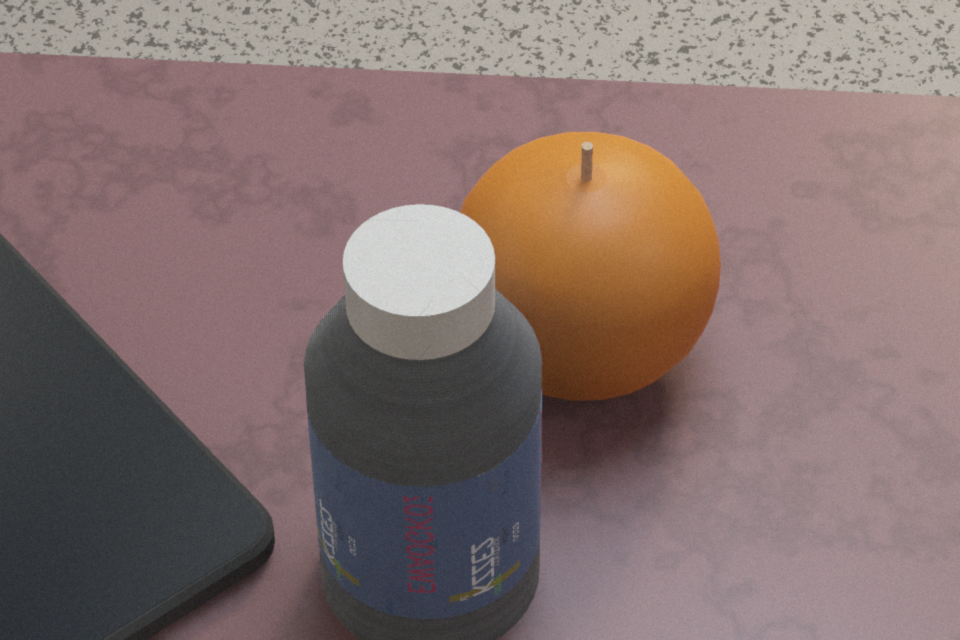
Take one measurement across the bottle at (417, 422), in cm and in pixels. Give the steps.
True span ≈ 4.8 cm
Endpoints: (308, 422), (541, 422)
Span in the image = 541 − 308 = 233 px
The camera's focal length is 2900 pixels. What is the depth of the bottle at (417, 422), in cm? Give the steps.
Distance = focal length × true span ÷ span in the image = 2900 × 4.8 ÷ 233 = 59.7 cm
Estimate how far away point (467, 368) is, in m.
0.576
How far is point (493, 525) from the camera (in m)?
0.604
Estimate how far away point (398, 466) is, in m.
0.583
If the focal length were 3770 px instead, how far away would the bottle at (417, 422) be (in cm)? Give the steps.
Distance = focal length × true span ÷ span in the image = 3770 × 4.8 ÷ 233 = 77.7 cm
